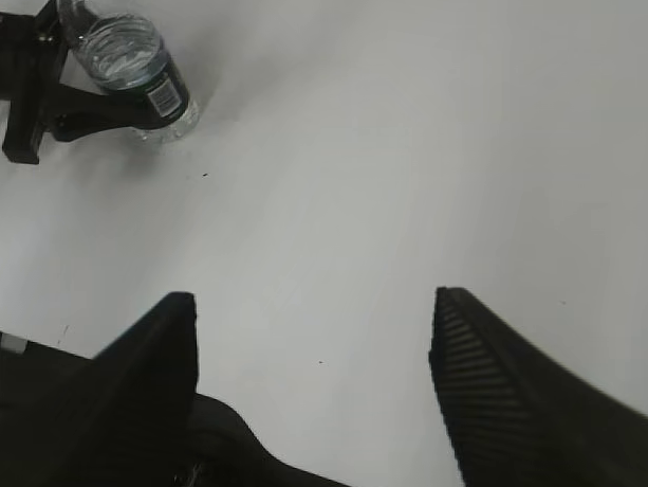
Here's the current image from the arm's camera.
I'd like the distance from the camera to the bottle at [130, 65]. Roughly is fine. Approximately 370 millimeters.
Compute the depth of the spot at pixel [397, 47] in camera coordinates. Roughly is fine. Approximately 483 millimeters.
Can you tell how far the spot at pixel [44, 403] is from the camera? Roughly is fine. Approximately 77 millimeters.
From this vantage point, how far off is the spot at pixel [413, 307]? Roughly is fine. Approximately 383 millimeters.
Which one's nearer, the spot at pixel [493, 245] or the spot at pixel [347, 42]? The spot at pixel [493, 245].
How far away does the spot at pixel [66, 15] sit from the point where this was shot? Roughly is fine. Approximately 344 millimeters.
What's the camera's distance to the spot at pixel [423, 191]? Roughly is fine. Approximately 420 millimeters.
